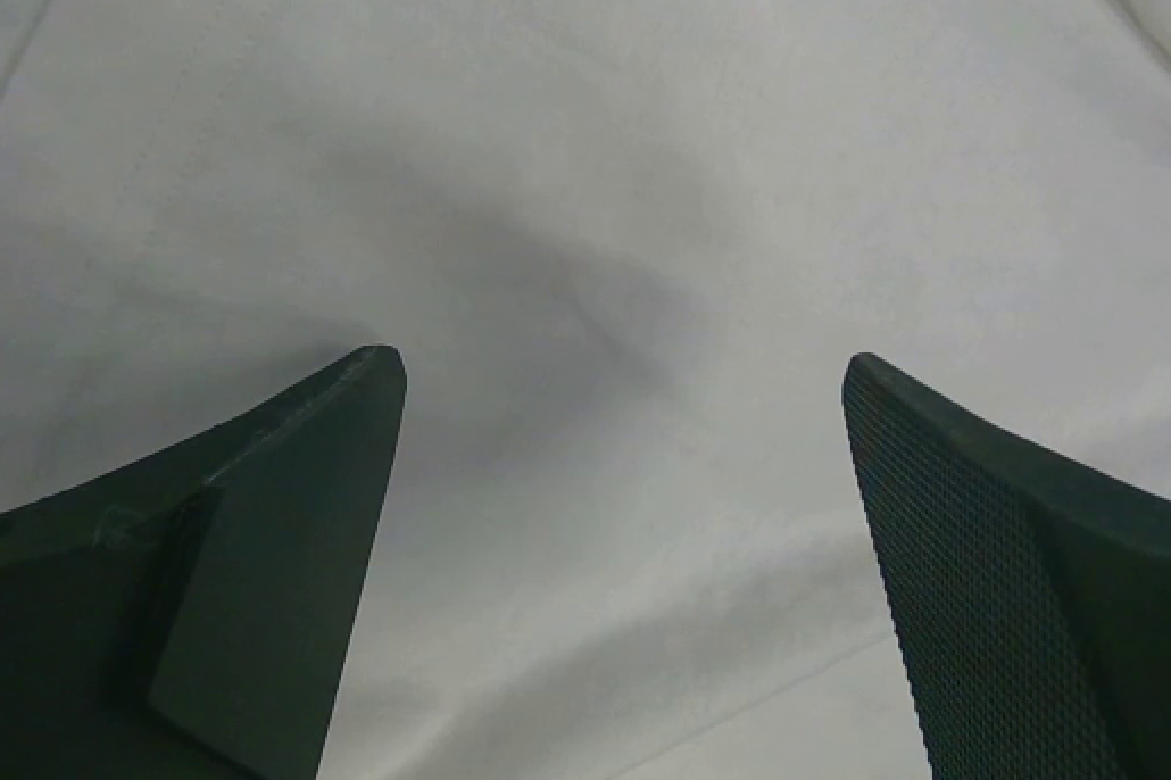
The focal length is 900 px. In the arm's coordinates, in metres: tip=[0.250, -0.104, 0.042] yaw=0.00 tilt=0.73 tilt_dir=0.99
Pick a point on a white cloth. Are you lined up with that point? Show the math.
White cloth: at (599, 62)
Where the gripper would land if lowered straight down: (554, 322)
Offset right in the picture ≈ 0.010 m
Offset up in the picture ≈ 0.049 m
Picture right, in the arm's axes = (cos(yaw), sin(yaw)) = (cos(0.00), sin(0.00)) = (1.000, 0.000)
Picture up, in the arm's axes = (-sin(yaw), cos(yaw)) = (0.000, 1.000)
Move = offset right × picture right + offset up × picture up = 0.010 × (1.000, 0.000) + 0.049 × (0.000, 1.000) = (0.010, 0.049) m
Goal = tip + move = (0.250, -0.104) + (0.010, 0.049) = (0.260, -0.055) m
Distance to move = √(0.010² + 0.049²) = 0.050 m
Lined up (within 0.02 m)? 0.050 ≥ 0.02, so no
